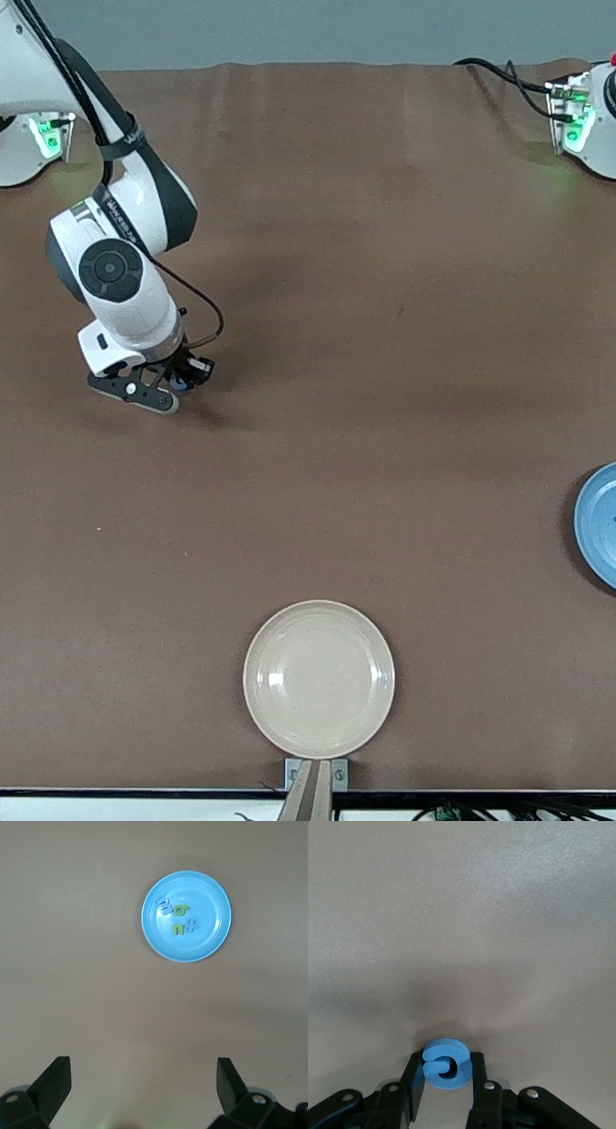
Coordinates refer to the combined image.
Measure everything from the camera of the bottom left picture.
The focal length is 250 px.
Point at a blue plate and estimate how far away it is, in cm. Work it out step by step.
Location: (200, 942)
Endpoints: (186, 871), (186, 962)
Apparent size = 962 − 871 = 91 px
Actual size ≈ 20.0 cm
Distance = focal length × actual size ÷ apparent size = 250 × 20.0 ÷ 91 = 54.9 cm
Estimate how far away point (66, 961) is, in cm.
62.2
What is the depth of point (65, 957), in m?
0.621
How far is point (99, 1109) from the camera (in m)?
0.696
